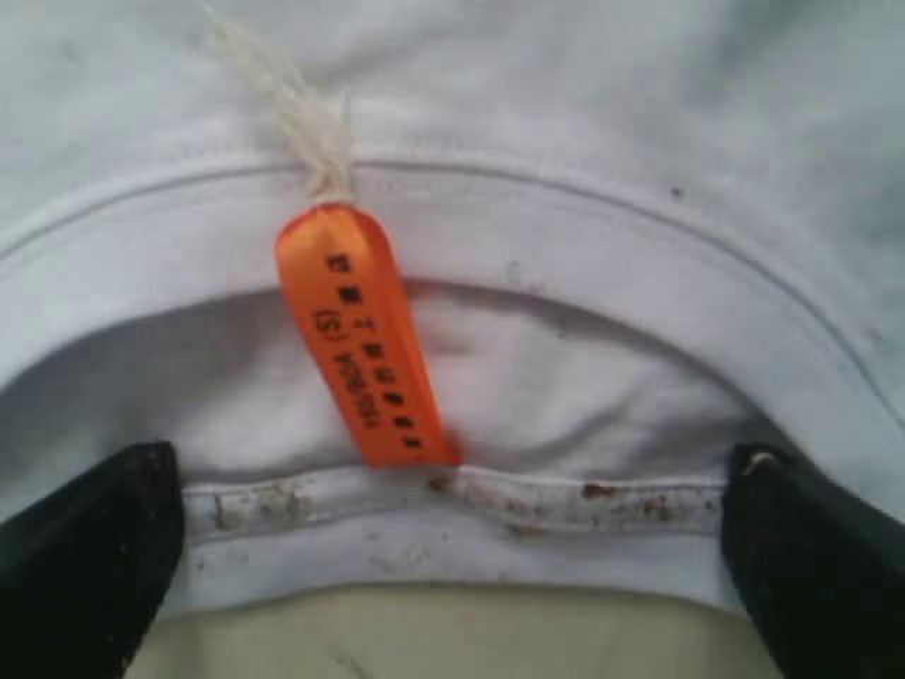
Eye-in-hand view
> How big is the gap between the gripper tips and the orange tag, in cm? Digits only.
4.6
> I want to know how far the white T-shirt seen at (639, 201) is from the camera. (Unit: cm) Digits only.
10.7
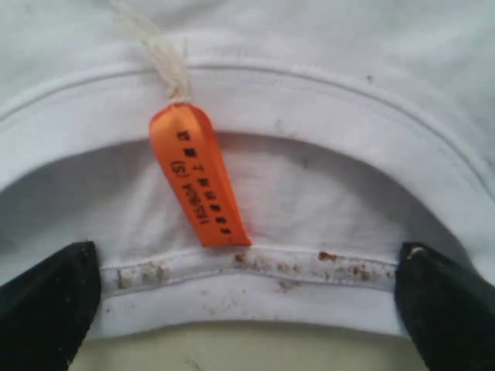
> How big is the gap between the gripper tips and the orange tag seen at (184, 144), in cm? Digits only.
4.9
> I want to know how far the white T-shirt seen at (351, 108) is from the camera. (Unit: cm) Digits only.
10.6
